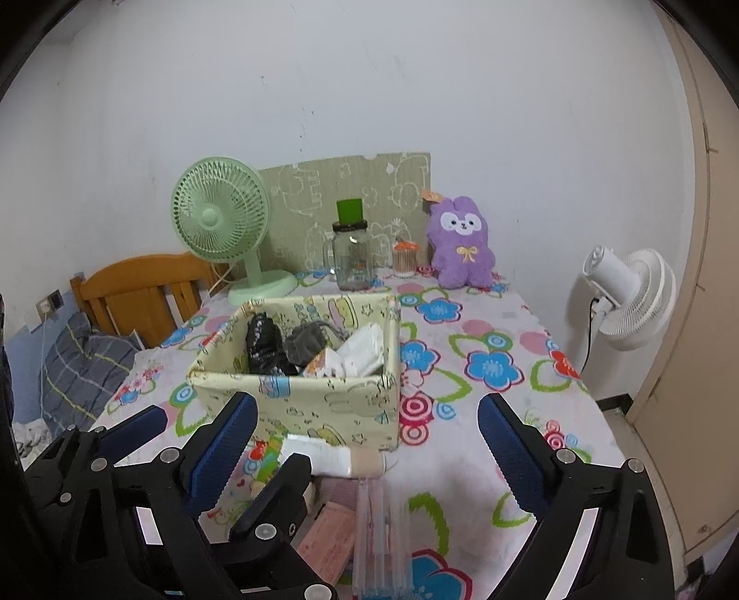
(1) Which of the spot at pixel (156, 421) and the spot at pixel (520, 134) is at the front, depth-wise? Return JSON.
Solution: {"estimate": "spot at pixel (156, 421)"}
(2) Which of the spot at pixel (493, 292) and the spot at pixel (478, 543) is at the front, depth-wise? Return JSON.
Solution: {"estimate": "spot at pixel (478, 543)"}
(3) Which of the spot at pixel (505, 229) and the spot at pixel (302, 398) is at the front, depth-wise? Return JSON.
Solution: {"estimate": "spot at pixel (302, 398)"}
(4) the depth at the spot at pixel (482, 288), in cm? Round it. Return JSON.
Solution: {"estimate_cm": 56}
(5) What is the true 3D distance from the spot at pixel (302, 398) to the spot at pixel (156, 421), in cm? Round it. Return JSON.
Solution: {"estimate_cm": 12}
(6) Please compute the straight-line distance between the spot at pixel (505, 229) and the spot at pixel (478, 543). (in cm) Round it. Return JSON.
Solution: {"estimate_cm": 68}
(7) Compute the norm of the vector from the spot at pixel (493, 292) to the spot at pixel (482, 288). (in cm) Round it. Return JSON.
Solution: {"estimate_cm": 3}
